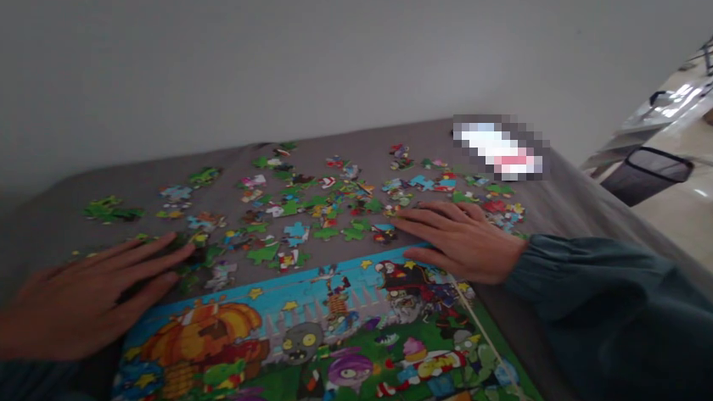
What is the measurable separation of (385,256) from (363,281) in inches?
1.59

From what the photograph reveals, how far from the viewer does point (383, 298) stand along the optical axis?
0.264 meters

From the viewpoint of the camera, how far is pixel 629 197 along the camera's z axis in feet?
3.221

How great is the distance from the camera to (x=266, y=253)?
31.5 centimetres

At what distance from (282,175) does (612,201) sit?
1.459 ft

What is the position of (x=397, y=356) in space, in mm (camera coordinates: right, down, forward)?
(36, 173, 226)

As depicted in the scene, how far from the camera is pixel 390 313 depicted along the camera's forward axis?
252mm

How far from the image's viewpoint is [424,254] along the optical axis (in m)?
0.269

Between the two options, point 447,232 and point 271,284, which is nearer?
point 447,232

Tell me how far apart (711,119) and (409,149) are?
258.6 centimetres

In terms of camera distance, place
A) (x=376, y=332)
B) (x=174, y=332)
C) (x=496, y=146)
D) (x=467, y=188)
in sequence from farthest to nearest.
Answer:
(x=496, y=146) → (x=467, y=188) → (x=174, y=332) → (x=376, y=332)

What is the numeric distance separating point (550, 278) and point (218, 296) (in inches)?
11.68

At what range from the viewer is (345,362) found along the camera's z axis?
0.228 meters

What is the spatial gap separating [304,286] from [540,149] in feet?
1.334

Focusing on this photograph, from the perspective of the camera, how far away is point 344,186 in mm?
372

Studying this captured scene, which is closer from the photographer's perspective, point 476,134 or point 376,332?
point 376,332

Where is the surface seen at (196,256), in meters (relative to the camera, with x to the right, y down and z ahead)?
(-0.163, 0.078, 0.324)

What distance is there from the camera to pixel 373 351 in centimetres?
23.0

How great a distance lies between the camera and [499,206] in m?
0.326

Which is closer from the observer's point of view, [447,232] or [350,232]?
[447,232]

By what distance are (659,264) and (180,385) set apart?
386 mm

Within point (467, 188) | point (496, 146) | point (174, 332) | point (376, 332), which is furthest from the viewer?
point (496, 146)

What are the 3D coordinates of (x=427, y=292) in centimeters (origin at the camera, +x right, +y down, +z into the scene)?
(7.1, 12.1, 26.2)
